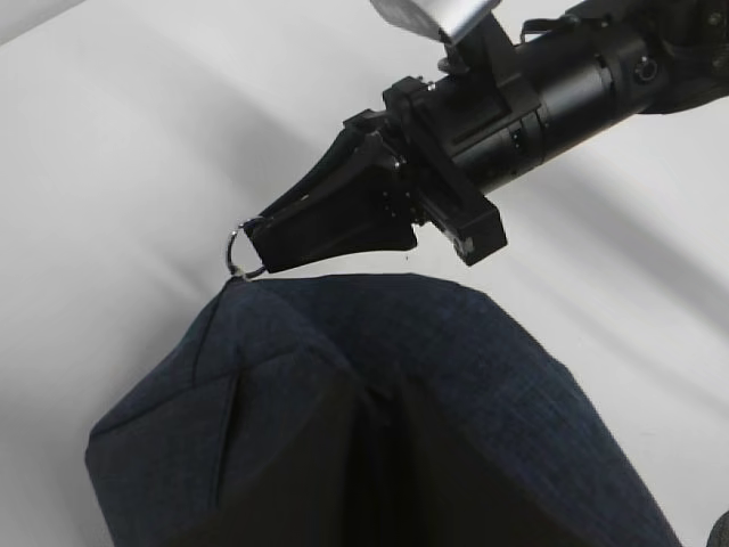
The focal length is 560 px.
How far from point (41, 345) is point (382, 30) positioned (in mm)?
380

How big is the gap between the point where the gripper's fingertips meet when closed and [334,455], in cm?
3.7

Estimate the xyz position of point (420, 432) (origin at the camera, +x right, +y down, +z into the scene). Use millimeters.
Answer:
(9, 29, 92)

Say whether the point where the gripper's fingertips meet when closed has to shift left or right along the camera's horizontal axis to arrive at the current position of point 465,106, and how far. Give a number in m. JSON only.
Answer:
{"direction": "right", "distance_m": 0.038}

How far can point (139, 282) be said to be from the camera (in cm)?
35.0

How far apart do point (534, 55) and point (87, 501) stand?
30.5 centimetres

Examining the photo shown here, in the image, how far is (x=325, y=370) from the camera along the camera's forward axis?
4.27 inches

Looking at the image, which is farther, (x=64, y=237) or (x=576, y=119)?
(x=64, y=237)

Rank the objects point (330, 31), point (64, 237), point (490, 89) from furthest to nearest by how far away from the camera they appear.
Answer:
point (330, 31), point (64, 237), point (490, 89)

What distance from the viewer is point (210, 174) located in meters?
0.398

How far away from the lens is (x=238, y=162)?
16.11 inches

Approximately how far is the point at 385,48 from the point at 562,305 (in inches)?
10.71

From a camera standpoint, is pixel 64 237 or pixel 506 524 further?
pixel 64 237

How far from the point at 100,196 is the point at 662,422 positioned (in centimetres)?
41.3

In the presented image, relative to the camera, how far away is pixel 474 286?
1.338 ft

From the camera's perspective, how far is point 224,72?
17.54 inches

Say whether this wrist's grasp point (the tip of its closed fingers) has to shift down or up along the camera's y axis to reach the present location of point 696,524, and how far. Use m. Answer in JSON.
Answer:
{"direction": "down", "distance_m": 0.141}

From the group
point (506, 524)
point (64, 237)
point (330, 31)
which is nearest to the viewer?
point (506, 524)

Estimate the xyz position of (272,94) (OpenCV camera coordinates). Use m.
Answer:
(-0.073, -0.129, 0.448)

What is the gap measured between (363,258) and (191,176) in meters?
0.134

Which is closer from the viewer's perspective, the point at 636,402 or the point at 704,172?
the point at 636,402

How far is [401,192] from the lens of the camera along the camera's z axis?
0.227 metres

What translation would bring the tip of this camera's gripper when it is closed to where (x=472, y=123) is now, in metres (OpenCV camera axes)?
(0.041, -0.088, 0.106)

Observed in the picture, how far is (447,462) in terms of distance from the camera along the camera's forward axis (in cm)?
8.3

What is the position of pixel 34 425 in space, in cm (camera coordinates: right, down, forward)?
(-17.5, 9.1, 30.0)

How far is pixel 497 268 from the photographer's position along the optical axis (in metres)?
0.420

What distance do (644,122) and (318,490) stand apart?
0.564 metres
